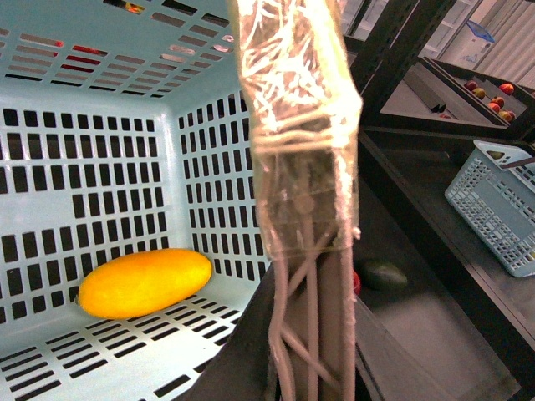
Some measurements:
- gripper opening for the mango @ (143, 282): 5.7 centimeters
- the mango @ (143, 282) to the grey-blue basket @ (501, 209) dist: 104.4 centimeters
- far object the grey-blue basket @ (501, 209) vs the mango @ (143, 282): the grey-blue basket
